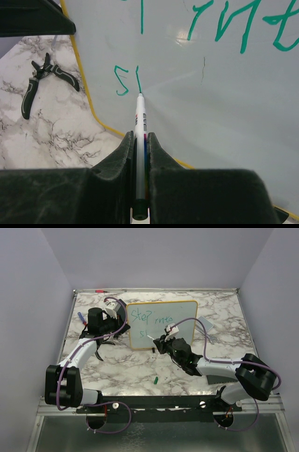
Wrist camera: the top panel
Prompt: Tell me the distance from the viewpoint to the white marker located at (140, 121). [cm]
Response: Approximately 16.1 centimetres

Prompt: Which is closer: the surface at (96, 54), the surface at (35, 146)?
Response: The surface at (96, 54)

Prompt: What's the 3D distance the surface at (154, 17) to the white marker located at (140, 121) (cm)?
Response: Approximately 8.5 centimetres

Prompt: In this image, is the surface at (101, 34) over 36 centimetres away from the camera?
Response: No

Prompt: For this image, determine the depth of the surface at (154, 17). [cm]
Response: Approximately 14.3 centimetres

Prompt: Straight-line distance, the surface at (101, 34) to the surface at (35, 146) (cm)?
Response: Approximately 25.9 centimetres

